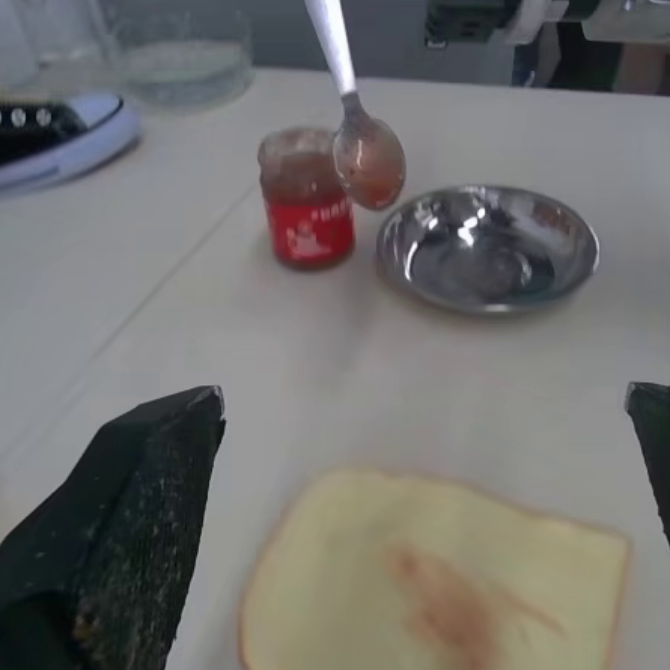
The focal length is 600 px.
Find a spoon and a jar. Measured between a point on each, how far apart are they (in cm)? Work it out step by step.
Spoon: pixel (368, 152), depth ≈ 29.1 cm
Jar: pixel (307, 204), depth ≈ 36.4 cm
Difference in the image plane ≈ 3.8 cm
Depth difference = 36.4 − 29.1 = 7.3 cm
Distance = √(difference in the image plane² + depth difference²) = √(3.8² + 7.3²) = 8.2 cm
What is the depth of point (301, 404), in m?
0.319
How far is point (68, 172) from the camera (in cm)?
52.2
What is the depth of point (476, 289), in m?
0.373
